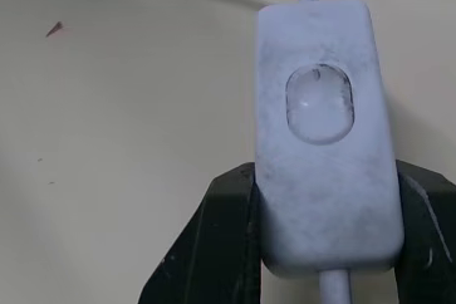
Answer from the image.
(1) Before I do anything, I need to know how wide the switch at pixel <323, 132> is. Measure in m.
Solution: About 0.012 meters.
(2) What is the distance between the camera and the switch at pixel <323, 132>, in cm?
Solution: About 8.7 centimeters.
